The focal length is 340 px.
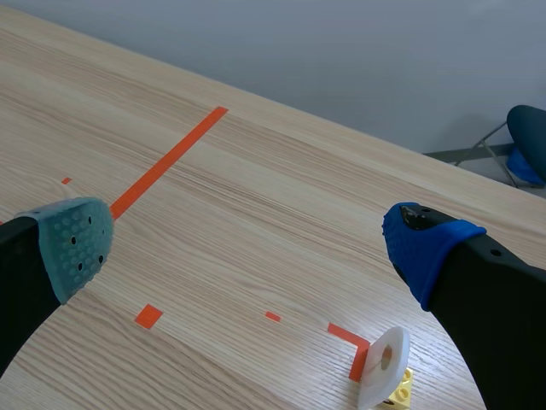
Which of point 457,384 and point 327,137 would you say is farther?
point 327,137

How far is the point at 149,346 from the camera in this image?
30.5 centimetres

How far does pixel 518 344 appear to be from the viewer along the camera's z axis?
0.220 ft

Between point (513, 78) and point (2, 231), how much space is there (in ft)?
5.142

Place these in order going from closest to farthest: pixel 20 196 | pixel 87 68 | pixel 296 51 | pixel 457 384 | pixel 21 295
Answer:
pixel 21 295, pixel 457 384, pixel 20 196, pixel 87 68, pixel 296 51

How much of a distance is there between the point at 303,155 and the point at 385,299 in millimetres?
228

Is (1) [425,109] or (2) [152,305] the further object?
(1) [425,109]

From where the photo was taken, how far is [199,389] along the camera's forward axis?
288 mm

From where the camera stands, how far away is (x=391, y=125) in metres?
1.340

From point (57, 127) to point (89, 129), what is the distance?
44 millimetres

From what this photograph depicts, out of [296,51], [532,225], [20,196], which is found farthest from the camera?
[296,51]

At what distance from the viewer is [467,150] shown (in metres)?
1.520

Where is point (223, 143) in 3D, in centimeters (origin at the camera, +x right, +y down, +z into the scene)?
(-8.0, -8.7, 48.6)

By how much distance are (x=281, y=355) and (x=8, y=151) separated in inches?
16.98

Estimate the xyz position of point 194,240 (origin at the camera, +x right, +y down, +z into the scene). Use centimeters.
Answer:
(-9.6, 4.3, 38.1)

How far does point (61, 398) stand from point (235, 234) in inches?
8.49

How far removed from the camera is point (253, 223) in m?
0.405

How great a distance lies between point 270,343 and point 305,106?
980 millimetres

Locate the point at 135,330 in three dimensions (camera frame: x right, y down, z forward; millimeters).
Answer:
(-135, 121, 312)

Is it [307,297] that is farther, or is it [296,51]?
[296,51]

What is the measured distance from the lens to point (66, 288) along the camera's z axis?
0.092m

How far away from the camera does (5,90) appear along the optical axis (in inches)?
20.04

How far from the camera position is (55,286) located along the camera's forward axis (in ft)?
0.290
